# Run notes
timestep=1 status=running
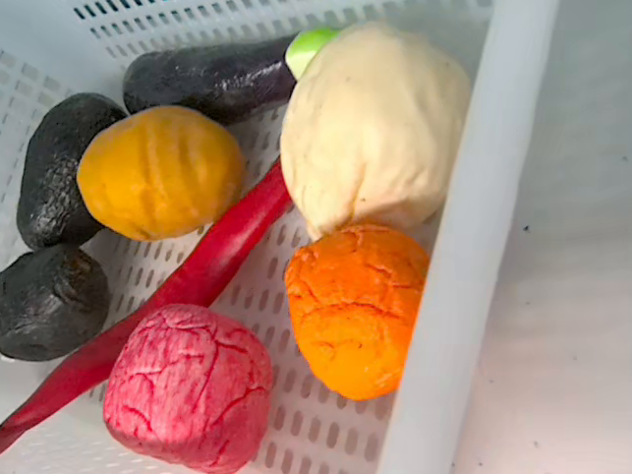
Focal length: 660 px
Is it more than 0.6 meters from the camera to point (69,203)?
No.
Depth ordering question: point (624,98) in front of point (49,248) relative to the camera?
Yes.
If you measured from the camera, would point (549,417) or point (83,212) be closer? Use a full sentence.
Of the two, point (549,417) and point (83,212), the one nearest the camera is point (549,417).
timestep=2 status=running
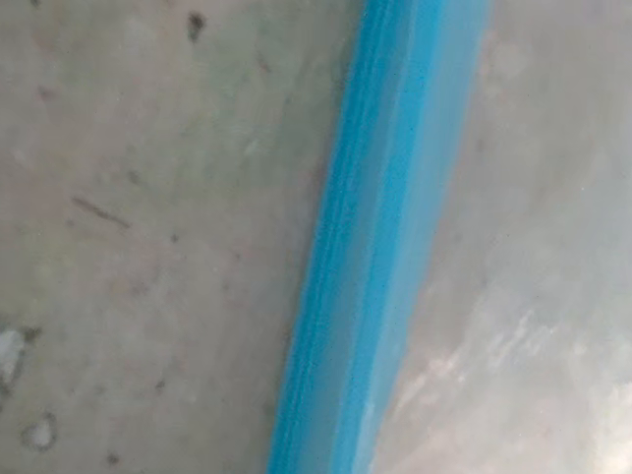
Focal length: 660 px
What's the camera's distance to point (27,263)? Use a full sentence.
The camera sees point (27,263) at a depth of 0.068 meters.
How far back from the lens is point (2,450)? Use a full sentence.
The picture puts point (2,450) at a depth of 0.070 meters.
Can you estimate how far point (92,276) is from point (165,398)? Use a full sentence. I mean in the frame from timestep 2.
Taking depth into account, point (165,398) and point (92,276) are 0.017 meters apart.
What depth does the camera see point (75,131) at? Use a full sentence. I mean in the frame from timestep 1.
The depth of point (75,131) is 0.370 meters.
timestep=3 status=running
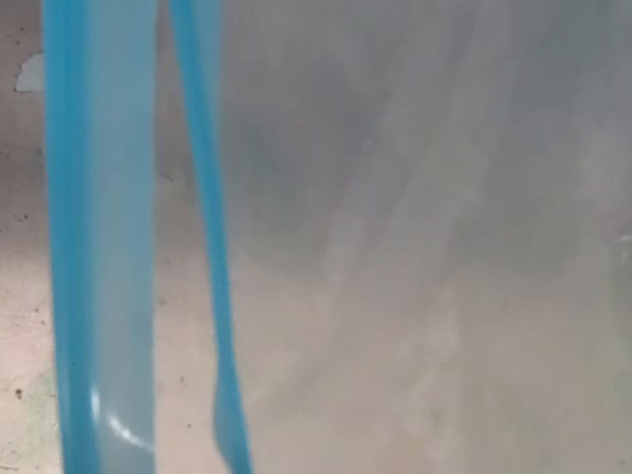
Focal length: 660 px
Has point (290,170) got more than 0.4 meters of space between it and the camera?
No.
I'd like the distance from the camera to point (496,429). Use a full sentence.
In this image, the depth of point (496,429) is roughly 0.201 meters.
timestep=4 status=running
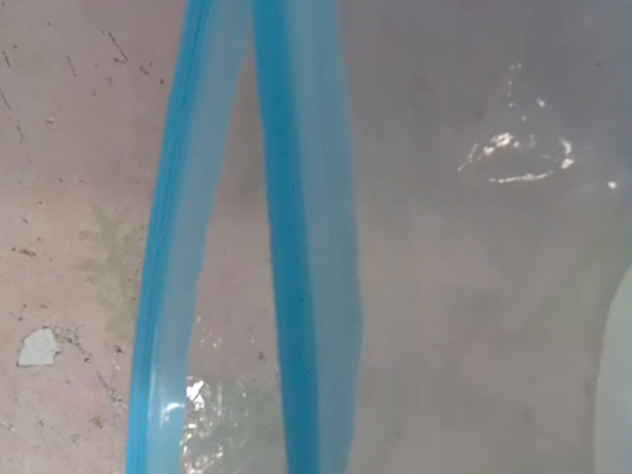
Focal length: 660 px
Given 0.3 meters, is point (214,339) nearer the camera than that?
Yes.
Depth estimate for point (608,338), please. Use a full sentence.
Relative to the camera, point (608,338) sits at a depth of 0.204 meters.
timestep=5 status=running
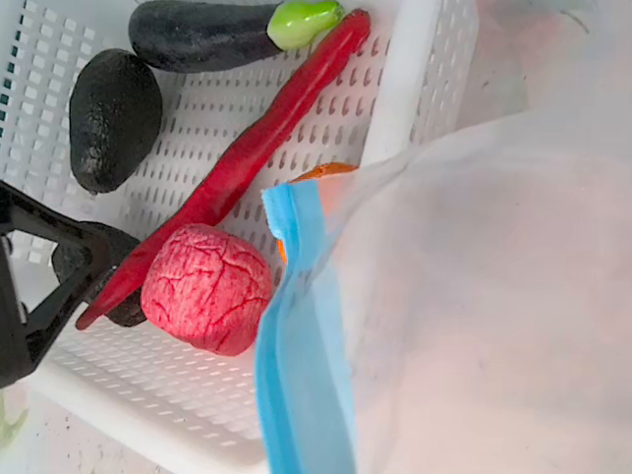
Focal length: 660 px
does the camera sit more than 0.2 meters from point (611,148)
Yes.
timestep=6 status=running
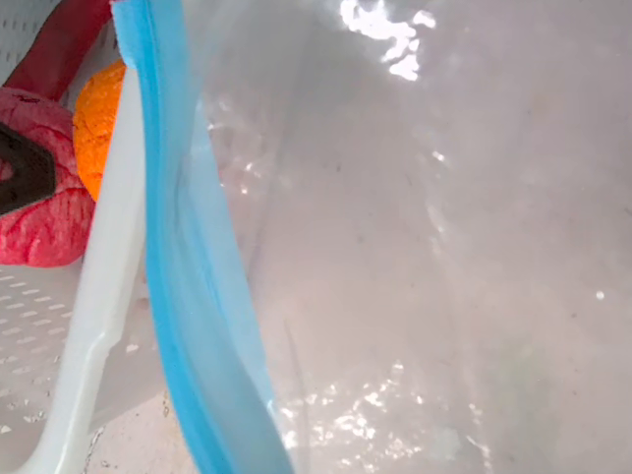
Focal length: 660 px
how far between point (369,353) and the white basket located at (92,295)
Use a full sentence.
The 3D distance between point (369,353) and the white basket located at (92,295) comes to 0.108 meters.
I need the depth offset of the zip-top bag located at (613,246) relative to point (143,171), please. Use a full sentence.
The zip-top bag located at (613,246) is farther from the camera than point (143,171) by 0.042 meters.
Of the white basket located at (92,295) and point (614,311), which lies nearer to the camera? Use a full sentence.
Of the two, the white basket located at (92,295) and point (614,311), the one nearest the camera is the white basket located at (92,295).
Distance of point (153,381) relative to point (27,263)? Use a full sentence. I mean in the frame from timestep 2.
Going straight from point (27,263) to point (153,381) covers 0.020 meters.
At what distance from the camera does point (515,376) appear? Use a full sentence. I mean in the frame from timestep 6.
The picture puts point (515,376) at a depth of 0.206 meters.
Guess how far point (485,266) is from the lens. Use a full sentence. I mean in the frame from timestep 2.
In camera coordinates, point (485,266) has a depth of 0.107 meters.
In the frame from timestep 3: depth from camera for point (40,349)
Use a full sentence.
The distance from the camera to point (40,349) is 0.189 meters.
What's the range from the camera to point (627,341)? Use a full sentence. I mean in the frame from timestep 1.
Point (627,341) is at a depth of 0.232 meters.
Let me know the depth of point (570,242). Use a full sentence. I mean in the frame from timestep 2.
The depth of point (570,242) is 0.118 meters.
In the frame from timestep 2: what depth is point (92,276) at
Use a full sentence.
Point (92,276) has a depth from the camera of 0.072 meters.
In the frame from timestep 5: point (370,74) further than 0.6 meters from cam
No.
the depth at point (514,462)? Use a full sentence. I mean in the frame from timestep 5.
Measured from the camera, point (514,462) is 0.280 meters away.
